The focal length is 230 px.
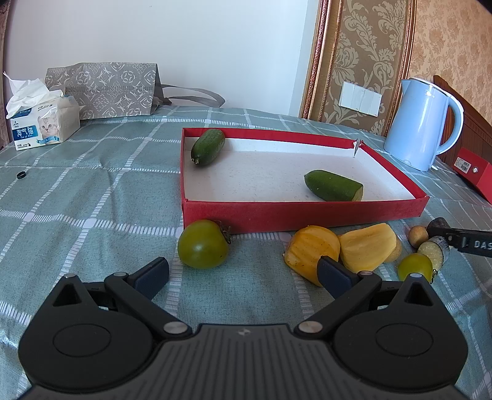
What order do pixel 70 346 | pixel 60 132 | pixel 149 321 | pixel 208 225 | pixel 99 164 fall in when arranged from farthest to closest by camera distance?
pixel 60 132, pixel 99 164, pixel 208 225, pixel 149 321, pixel 70 346

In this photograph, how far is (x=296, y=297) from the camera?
0.15m

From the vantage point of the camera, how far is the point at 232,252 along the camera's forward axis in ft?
0.58

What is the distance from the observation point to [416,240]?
0.20 m

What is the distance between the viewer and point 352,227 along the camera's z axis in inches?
8.87

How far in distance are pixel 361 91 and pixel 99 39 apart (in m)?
0.93

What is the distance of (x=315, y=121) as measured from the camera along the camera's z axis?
633 mm

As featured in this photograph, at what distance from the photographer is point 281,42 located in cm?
62.0

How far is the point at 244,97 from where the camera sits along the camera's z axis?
0.72 m

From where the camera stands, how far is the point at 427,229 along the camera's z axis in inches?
8.64

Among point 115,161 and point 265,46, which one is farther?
point 265,46

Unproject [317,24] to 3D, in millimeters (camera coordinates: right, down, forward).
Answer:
(223, -542, 508)

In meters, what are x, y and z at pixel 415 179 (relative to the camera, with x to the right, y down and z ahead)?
(0.377, -0.055, 0.398)

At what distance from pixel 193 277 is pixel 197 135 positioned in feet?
0.73

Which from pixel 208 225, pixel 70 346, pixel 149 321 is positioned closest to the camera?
pixel 70 346

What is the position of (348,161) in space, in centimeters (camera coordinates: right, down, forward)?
(18.7, -7.7, 37.4)

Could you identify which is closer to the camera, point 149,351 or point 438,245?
point 149,351

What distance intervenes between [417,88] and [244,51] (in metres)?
0.54

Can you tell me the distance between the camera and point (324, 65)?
58.9cm

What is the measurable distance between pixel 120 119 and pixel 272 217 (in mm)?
417

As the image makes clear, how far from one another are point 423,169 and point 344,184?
1.454 feet

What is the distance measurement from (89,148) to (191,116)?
0.788ft

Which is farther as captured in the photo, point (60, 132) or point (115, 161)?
point (60, 132)
